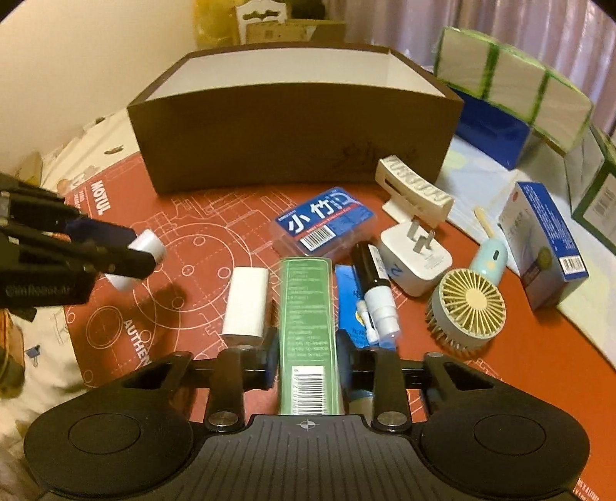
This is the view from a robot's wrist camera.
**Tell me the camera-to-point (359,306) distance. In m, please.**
around 0.210 m

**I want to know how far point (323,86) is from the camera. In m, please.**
around 0.218 m

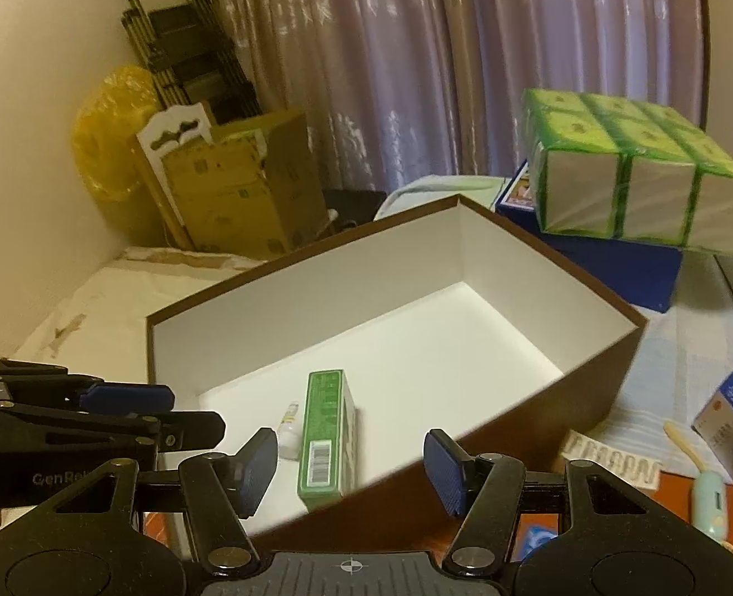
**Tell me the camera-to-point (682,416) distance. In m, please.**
around 0.293 m

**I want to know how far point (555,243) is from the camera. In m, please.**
around 0.424 m

